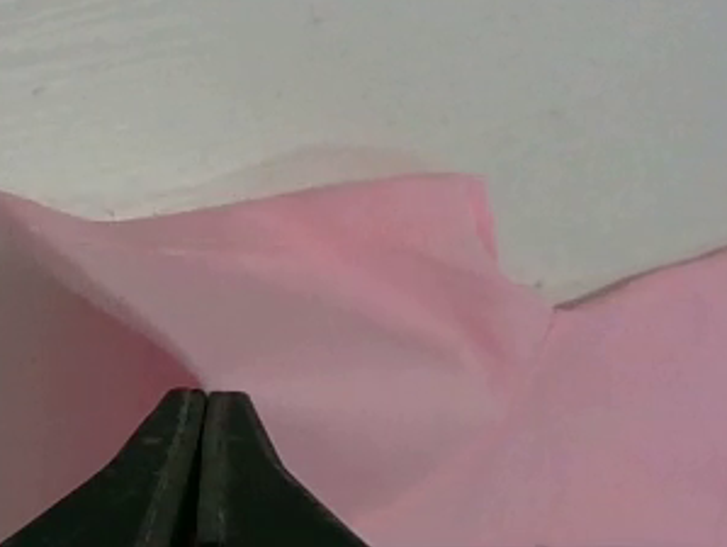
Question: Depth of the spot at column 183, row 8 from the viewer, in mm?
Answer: 235mm

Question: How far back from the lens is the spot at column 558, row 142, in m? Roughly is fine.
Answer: 0.31m

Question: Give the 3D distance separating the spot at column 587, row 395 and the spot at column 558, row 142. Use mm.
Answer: 81mm

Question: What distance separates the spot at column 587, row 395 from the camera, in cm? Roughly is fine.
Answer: 31cm

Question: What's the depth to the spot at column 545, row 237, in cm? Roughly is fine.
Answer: 31cm

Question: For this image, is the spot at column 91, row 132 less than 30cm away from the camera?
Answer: yes

